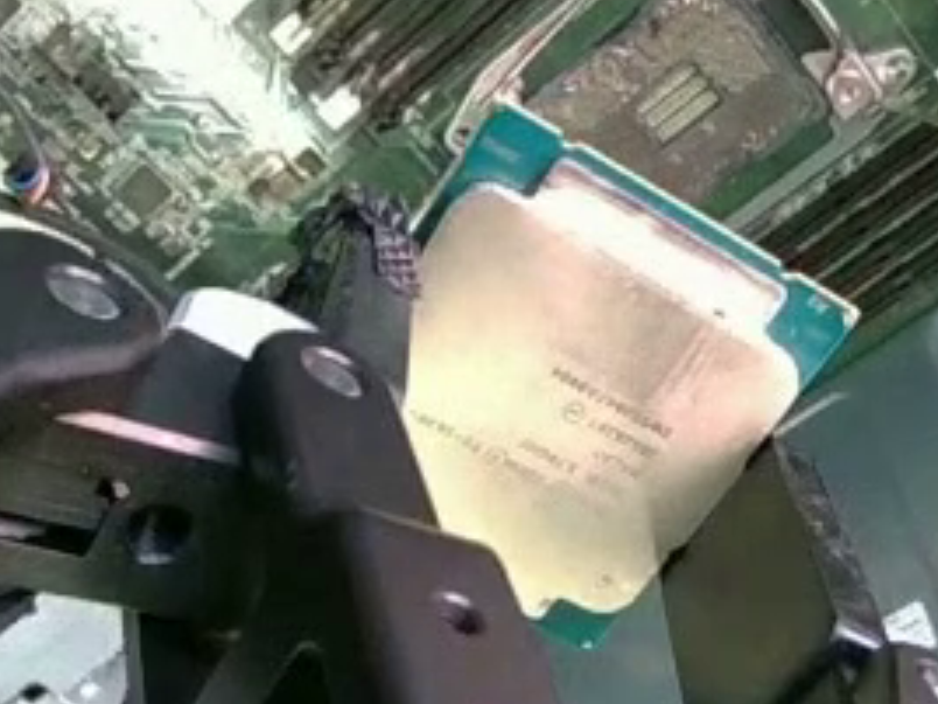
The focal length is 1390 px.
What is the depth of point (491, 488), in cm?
15.6
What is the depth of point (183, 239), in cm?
37.8
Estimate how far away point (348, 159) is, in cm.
36.4
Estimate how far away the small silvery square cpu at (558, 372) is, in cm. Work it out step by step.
Actual size ≈ 4.2 cm
Opposite edges: (421, 283), (729, 483)
Apparent size = √((729 - 421)² + (483 - 283)²) = 367 px
Depth = focal length · actual size / apparent size = 1390 · 4.2 / 367 = 15.9 cm
